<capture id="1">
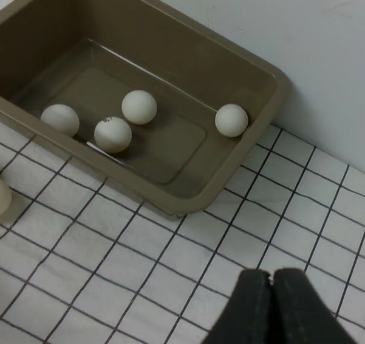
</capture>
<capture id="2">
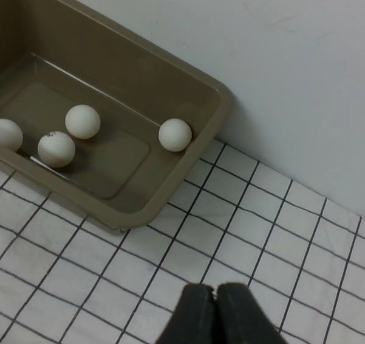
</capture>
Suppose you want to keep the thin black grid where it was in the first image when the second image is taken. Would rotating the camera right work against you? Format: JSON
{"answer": "yes"}

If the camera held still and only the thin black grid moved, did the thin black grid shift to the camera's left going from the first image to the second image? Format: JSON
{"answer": "yes"}

